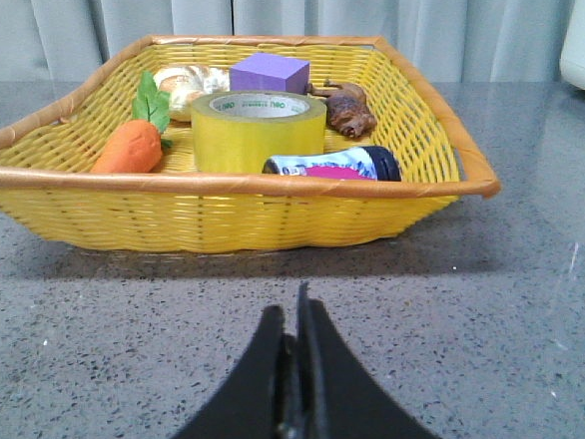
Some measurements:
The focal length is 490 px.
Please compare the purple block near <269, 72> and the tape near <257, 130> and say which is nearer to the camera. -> the tape
